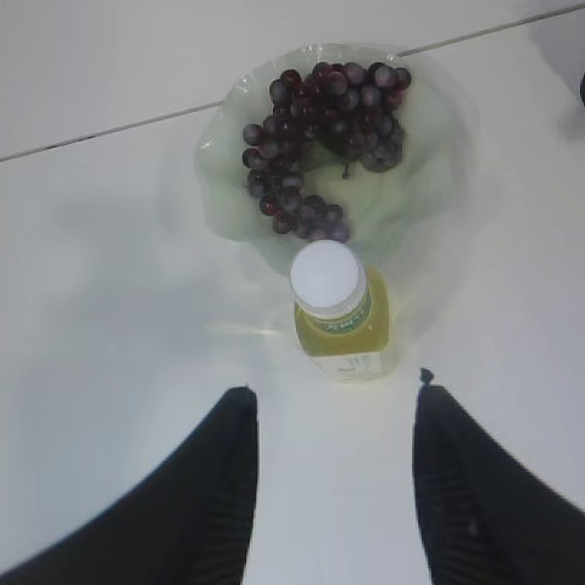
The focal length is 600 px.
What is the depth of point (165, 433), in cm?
51.6
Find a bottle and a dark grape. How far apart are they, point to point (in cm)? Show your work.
Bottle: at (343, 319), depth ≈ 33.8 cm
Dark grape: at (280, 94), depth ≈ 51.4 cm
Offset across the image ≈ 18.6 cm
Depth offset = 51.4 − 33.8 = 17.6 cm
Straight-line distance = √(offset across the image² + depth offset²) = √(18.6² + 17.6²) = 25.6 cm
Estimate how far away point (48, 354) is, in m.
0.555
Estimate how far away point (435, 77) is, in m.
0.583
